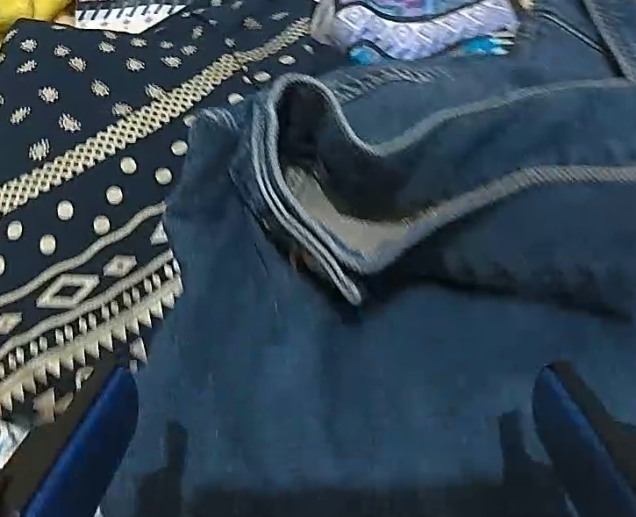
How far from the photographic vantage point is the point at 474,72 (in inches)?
9.06

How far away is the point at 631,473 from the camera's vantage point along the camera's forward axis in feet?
0.23

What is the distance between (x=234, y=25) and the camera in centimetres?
31.8

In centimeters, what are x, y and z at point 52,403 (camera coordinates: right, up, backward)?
(-11.1, -6.2, -20.1)

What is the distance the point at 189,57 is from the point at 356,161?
0.17m

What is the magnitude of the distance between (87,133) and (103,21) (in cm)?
15.6

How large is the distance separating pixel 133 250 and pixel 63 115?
8.8 centimetres

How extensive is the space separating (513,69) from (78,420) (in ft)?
0.73

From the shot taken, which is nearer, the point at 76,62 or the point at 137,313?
the point at 137,313

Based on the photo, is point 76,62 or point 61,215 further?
point 76,62

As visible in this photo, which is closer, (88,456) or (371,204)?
(88,456)

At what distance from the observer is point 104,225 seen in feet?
0.78

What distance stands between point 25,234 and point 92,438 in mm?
170

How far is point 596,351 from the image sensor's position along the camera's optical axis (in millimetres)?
169

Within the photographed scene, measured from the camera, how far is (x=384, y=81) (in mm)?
236

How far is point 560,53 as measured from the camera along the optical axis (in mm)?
225

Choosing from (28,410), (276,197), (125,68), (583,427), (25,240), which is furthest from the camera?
(125,68)

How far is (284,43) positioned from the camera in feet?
1.02

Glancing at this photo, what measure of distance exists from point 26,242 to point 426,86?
19.6cm

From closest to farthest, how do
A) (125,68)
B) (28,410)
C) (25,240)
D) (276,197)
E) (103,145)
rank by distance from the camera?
(276,197), (28,410), (25,240), (103,145), (125,68)

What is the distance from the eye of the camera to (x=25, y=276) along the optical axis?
0.709 ft

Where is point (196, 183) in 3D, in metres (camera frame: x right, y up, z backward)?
(-0.046, 0.028, -0.200)

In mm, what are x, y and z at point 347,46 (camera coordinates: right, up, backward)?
(17, 126, -304)
